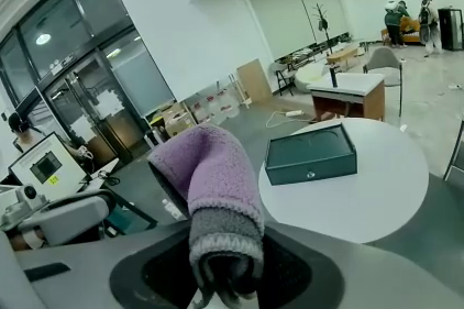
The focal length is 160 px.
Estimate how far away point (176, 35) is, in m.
2.670
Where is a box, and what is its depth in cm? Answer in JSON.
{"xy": [312, 153], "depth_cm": 40.0}
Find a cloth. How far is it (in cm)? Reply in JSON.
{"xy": [206, 173], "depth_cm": 9.0}
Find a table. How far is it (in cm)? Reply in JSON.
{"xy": [374, 197], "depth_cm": 28.4}
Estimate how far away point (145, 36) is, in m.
2.516
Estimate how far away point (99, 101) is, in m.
2.842
